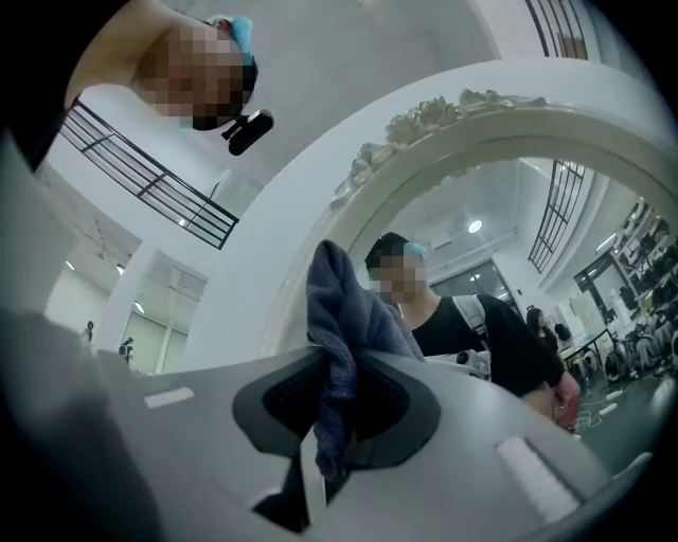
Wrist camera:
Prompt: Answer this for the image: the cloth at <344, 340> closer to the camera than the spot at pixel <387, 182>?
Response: Yes.

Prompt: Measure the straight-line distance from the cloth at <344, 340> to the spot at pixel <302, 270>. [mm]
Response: About 87 millimetres.

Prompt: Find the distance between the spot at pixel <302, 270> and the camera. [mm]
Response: About 159 millimetres.

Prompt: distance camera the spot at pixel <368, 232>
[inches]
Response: About 7.0 inches.

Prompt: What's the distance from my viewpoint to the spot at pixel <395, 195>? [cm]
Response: About 17.3 centimetres.

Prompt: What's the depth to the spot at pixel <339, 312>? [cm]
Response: About 10.2 centimetres.

